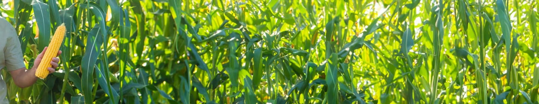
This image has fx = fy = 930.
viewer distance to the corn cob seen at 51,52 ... 10.1ft
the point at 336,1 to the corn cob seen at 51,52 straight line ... 4.5ft
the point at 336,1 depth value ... 13.1ft
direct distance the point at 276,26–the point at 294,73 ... 0.8ft
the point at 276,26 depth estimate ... 13.4ft
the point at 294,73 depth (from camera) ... 13.1ft
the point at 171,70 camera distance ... 12.5ft
